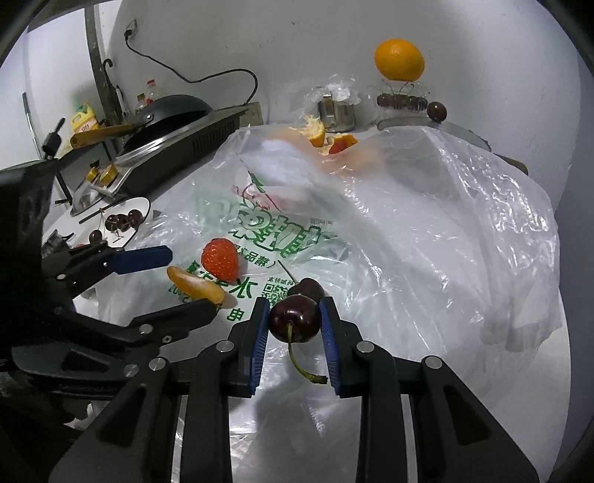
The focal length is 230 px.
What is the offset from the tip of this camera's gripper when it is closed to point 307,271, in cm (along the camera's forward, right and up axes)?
(6.3, 1.1, 1.2)

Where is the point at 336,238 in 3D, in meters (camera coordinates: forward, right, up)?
(0.192, 0.036, 0.004)

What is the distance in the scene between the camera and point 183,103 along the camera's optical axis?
1.559 ft

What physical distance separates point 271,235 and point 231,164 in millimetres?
82

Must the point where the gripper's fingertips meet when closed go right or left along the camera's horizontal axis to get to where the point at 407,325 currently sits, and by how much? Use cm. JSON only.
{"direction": "right", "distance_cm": 7.7}

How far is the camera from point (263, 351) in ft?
0.294

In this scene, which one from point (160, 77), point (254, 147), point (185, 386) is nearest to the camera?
point (185, 386)

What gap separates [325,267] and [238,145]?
13.4cm

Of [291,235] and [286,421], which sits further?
[291,235]

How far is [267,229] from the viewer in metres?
0.241

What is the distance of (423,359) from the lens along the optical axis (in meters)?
0.065

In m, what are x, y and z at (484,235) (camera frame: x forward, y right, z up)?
(0.185, 0.208, 0.008)

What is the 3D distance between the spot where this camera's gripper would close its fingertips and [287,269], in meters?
0.071

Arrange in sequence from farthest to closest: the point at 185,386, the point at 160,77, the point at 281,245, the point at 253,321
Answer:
the point at 160,77 → the point at 281,245 → the point at 253,321 → the point at 185,386

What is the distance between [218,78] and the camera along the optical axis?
1.839ft

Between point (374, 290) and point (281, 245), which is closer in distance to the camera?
point (374, 290)

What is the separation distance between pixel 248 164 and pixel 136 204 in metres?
0.242

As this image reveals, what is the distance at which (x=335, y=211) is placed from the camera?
18.5cm

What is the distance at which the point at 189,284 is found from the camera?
171 mm

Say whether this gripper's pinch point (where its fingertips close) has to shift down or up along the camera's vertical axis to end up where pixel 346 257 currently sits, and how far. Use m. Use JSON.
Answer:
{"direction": "up", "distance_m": 0.025}

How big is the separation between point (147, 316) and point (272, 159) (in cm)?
14.9

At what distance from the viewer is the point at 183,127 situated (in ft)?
1.278

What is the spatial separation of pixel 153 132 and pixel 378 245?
0.561 meters

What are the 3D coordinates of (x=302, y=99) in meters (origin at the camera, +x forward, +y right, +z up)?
(0.532, 0.024, 0.390)

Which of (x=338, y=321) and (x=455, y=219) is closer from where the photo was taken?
(x=338, y=321)

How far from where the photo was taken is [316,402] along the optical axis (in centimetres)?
11.3

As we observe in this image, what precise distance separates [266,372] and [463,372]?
0.451 ft
